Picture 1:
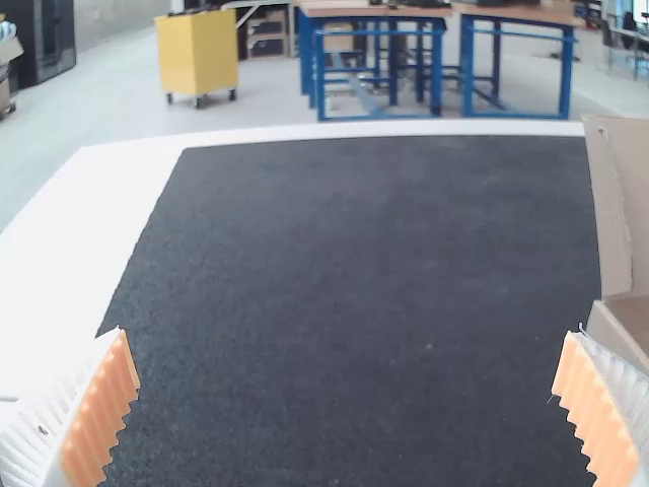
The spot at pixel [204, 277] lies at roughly 0.55 m from the camera.
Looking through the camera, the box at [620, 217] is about 0.29 m away.
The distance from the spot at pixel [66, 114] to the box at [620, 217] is 5.49 m.
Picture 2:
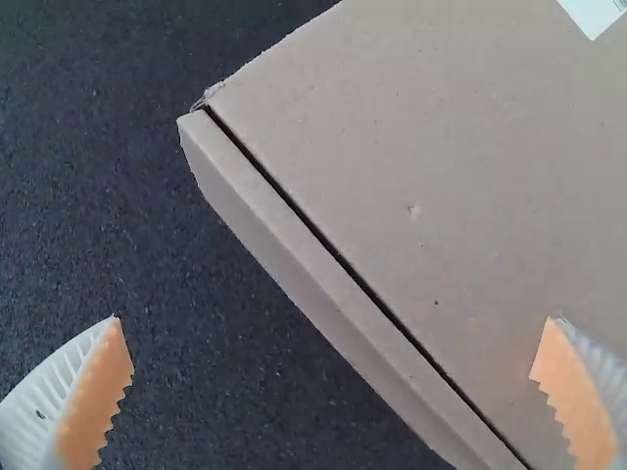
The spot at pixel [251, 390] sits 0.18 m from the camera.
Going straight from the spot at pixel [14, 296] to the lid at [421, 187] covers 0.16 m.
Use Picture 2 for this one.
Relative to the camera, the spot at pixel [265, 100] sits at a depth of 0.10 m.
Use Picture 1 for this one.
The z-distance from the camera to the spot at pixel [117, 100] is 5.02 m.
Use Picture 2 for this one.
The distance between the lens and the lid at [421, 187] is 0.11 m.
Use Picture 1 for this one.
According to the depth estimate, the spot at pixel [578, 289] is 0.52 m from the camera.
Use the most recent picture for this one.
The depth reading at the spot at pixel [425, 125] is 0.11 m.
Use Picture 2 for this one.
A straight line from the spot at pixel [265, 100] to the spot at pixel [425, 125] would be 0.03 m long.
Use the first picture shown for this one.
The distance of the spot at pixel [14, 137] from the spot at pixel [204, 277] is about 4.75 m.
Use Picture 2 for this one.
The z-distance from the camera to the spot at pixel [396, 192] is 0.11 m.
